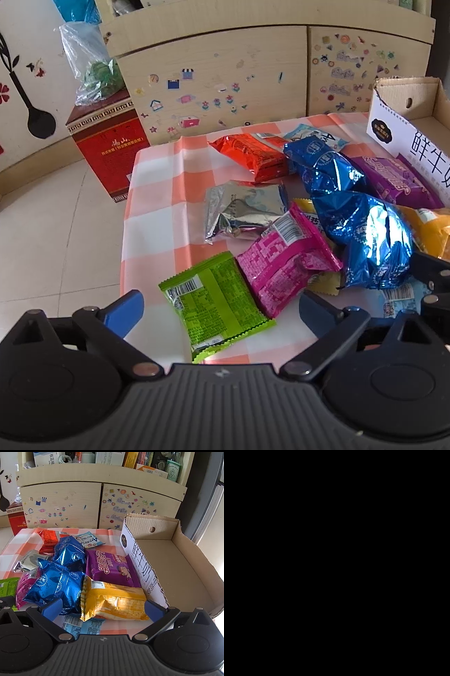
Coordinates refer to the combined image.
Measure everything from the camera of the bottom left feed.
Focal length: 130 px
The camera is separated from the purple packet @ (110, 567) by 24 centimeters.
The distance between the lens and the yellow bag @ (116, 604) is 17 centimeters.
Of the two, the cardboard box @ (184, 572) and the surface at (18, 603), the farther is the cardboard box @ (184, 572).
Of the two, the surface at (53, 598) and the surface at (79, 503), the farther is the surface at (79, 503).
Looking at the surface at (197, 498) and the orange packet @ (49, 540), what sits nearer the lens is the orange packet @ (49, 540).
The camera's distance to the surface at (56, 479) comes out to 28 centimeters.
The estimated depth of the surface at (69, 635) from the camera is 5 centimeters.
